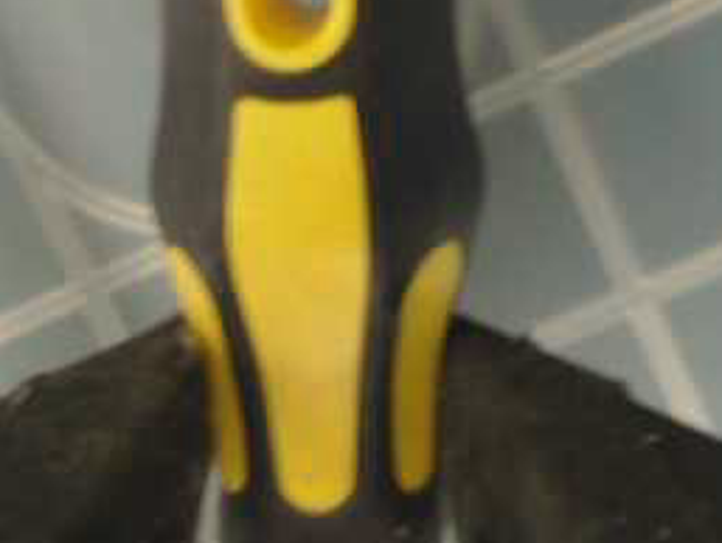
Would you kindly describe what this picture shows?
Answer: A blurry close-up shows a black object with yellow panels and a yellow-rimmed hole, between dark shapes at the lower left and right, against a blue-grey background crossed by pale lines.
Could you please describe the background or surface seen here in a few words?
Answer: A blue-grey surface with pale crossing lines
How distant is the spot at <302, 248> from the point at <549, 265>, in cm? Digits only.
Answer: 6.7
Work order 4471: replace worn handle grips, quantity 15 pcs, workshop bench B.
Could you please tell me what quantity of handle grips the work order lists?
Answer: 15 pcs
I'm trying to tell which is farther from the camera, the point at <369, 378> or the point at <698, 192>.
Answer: point at <698, 192>
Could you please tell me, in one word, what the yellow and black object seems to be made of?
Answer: Plastic
